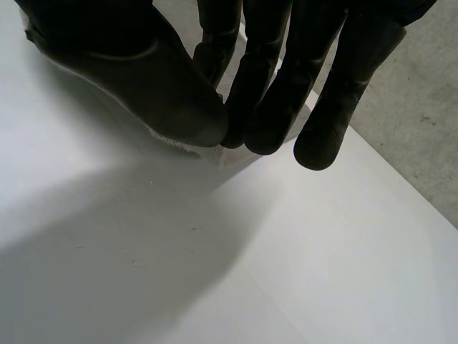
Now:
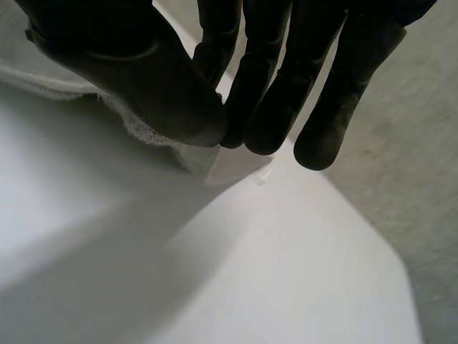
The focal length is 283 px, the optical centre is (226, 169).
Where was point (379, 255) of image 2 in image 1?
[442, 231]
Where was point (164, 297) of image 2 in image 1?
[238, 256]
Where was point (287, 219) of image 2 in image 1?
[347, 187]
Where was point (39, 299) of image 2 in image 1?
[111, 249]
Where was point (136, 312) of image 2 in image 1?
[212, 269]
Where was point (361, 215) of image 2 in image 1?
[417, 189]
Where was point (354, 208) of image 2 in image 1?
[408, 182]
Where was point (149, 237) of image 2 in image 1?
[214, 193]
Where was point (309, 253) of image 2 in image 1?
[375, 222]
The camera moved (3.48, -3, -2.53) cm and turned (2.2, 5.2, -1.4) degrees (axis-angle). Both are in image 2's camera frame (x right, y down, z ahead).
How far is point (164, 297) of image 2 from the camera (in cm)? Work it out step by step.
Match in image 1: (238, 256)
Lens distortion: small
Without the rotation = (238, 256) rotated by (-2.2, -5.2, 1.4) degrees = (210, 268)
Disparity in x = 210 - 164 = 46 px
Pixels from centre = 210 - 226 = -16 px
Depth = (focal length × move right - pixels from centre × move ahead) / disparity = (283 × 3.48 - (-16) × (-2.53)) / 46 = (984.84 - 40.48) / 46 = 944.36 / 46 = 20.5 cm
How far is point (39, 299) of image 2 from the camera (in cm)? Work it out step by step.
Match in image 1: (111, 249)
Lens distortion: small
Without the rotation = (111, 249) rotated by (-2.2, -5.2, 1.4) degrees = (76, 261)
Disparity in y = 261 - 299 = -38 px
Pixels from centre = 261 - 169 = 92 px
Depth = (focal length × move down - pixels from centre × move ahead) / disparity = (283 × (-3) - 92 × (-2.53)) / (-38) = (-849 - (-232.76)) / (-38) = -616.24 / (-38) = 16.2 cm
